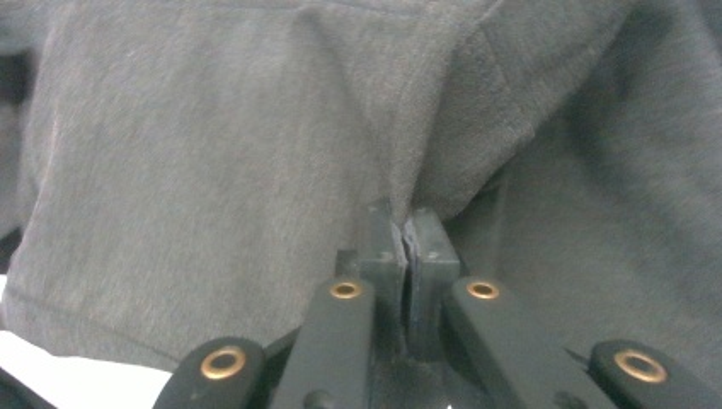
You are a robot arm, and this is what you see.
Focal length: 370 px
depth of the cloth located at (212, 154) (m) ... 0.146
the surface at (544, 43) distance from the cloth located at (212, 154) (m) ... 0.120
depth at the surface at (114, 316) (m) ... 0.144
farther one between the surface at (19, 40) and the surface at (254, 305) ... surface at (19, 40)
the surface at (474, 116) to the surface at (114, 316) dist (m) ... 0.151
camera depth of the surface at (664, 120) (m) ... 0.130
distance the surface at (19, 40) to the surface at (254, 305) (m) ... 0.227
